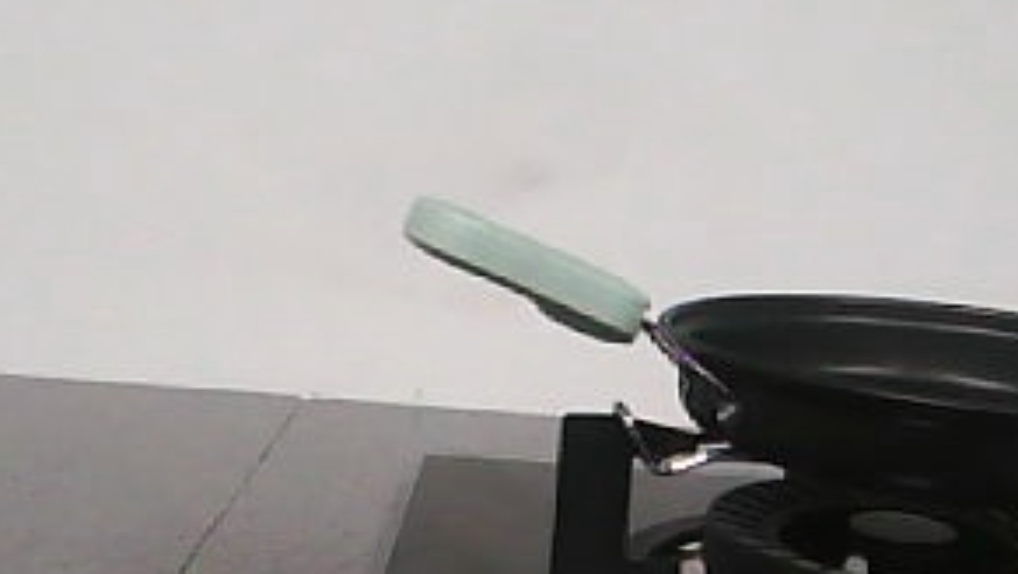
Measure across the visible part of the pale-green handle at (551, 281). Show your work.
True size ~ 6.2 cm
Opposite edges: (409, 211), (644, 328)
Apparent size = sqrt((644 - 409)**2 + (328 - 211)**2) = 263 px
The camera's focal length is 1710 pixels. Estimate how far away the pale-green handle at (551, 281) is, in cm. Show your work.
Depth = focal length * true size / apparent size = 1710 * 6.2 / 263 = 40.3 cm
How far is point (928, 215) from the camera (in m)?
0.735
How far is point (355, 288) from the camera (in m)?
0.742
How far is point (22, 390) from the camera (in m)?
0.726
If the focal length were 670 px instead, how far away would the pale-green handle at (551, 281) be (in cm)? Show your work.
Depth = focal length * true size / apparent size = 670 * 6.2 / 263 = 15.8 cm
